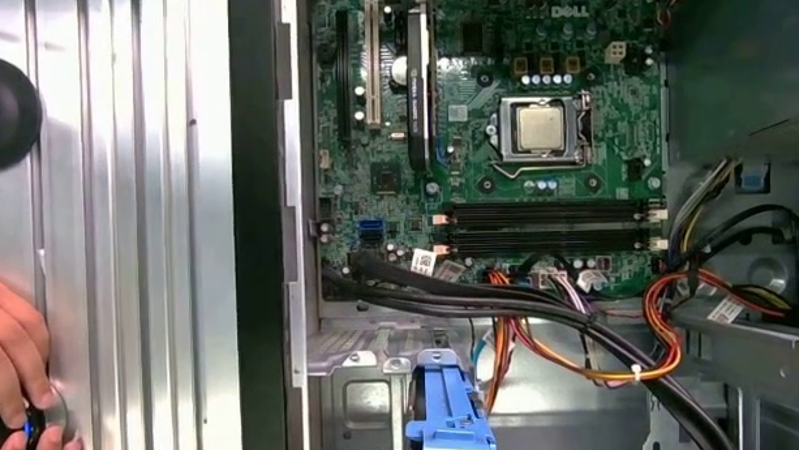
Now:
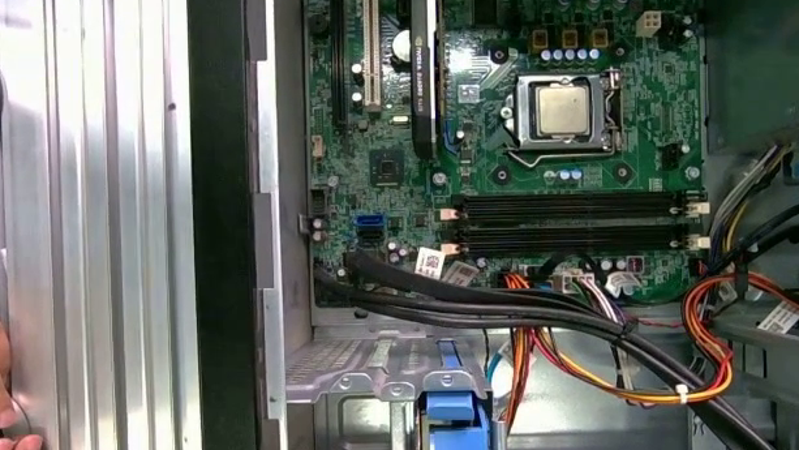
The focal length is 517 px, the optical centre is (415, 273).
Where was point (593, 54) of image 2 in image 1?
[567, 78]
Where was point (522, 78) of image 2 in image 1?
[504, 100]
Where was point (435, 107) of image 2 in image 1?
[428, 128]
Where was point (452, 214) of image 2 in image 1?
[443, 219]
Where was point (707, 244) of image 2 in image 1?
[665, 246]
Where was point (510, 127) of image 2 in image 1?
[494, 142]
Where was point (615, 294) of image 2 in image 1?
[586, 289]
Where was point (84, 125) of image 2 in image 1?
[114, 140]
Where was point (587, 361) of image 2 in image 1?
[560, 347]
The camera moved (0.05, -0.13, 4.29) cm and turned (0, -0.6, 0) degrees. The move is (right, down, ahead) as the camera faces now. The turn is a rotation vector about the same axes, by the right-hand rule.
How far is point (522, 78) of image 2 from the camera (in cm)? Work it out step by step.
Match in image 1: (504, 100)
Lens distortion: small
With the camera's turn undone = (504, 100) rotated by (0, 0.6, 0) degrees = (510, 100)
Disparity in y = 100 - 78 = 22 px
Pixels from centre = 100 - 273 = -173 px
Depth = (focal length * move down - pixels from centre * move ahead) / disparity = (517 * (-0.13) - (-173) * 4.29) / 22 = (-67.21 - (-742.17)) / 22 = 674.96 / 22 = 30.7 cm
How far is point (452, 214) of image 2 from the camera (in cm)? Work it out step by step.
Match in image 1: (443, 219)
Lens distortion: small
With the camera's turn undone = (443, 219) rotated by (0, 0.6, 0) degrees = (448, 219)
Disparity in y = 219 - 214 = 5 px, too small to triangulate
Depth: about 30.2 cm
